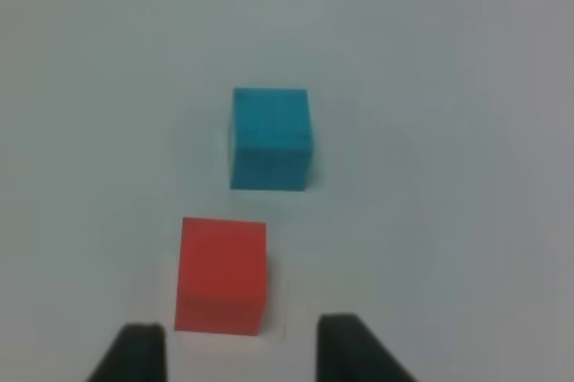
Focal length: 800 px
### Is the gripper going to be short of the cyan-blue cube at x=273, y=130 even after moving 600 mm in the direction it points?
no

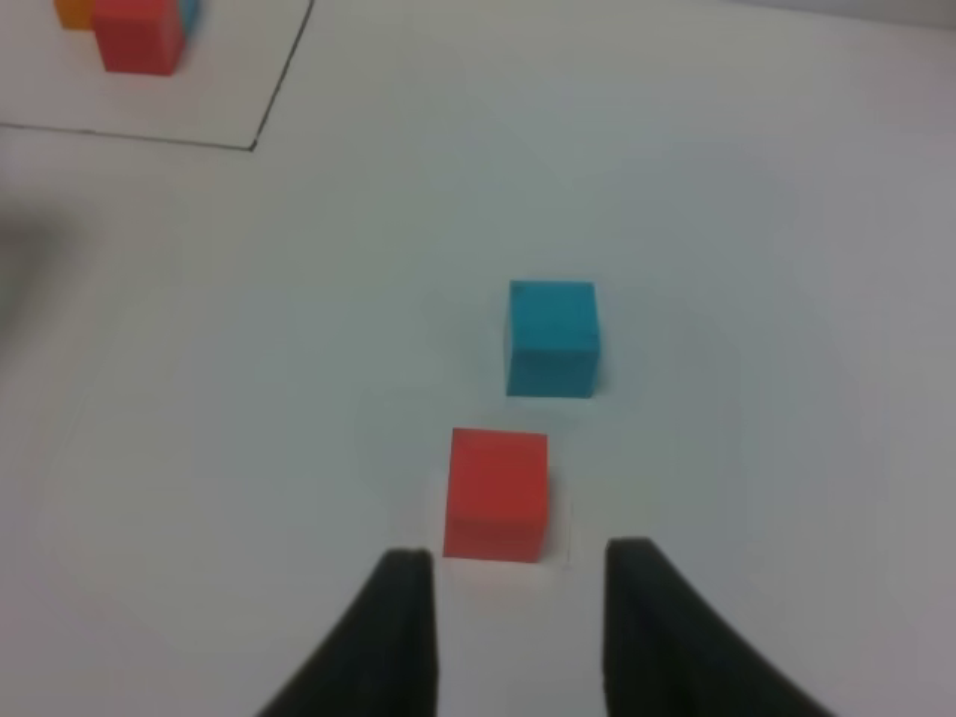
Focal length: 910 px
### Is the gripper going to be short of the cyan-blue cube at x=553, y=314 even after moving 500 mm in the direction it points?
no

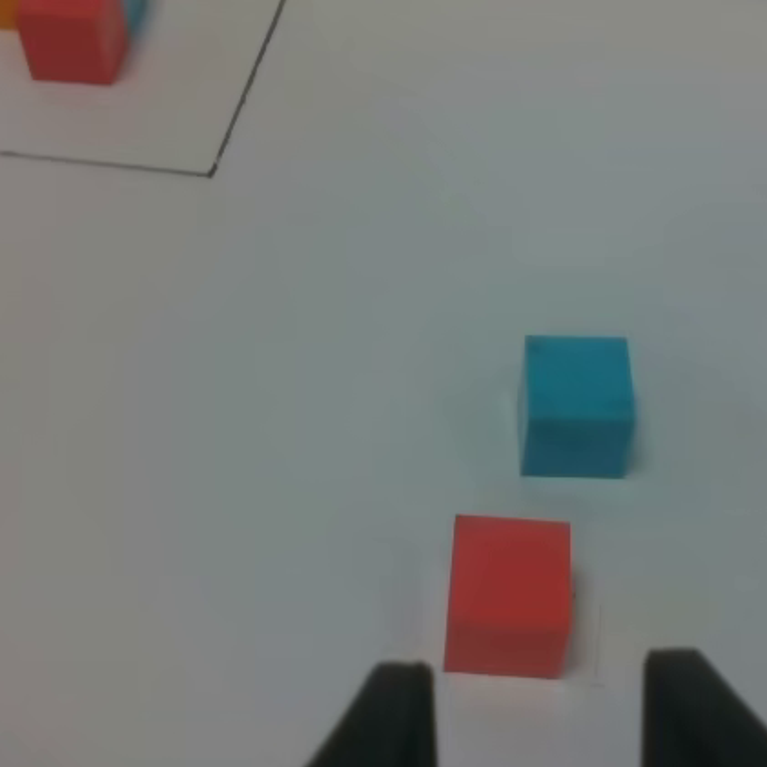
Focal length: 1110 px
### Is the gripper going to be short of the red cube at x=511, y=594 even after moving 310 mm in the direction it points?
no

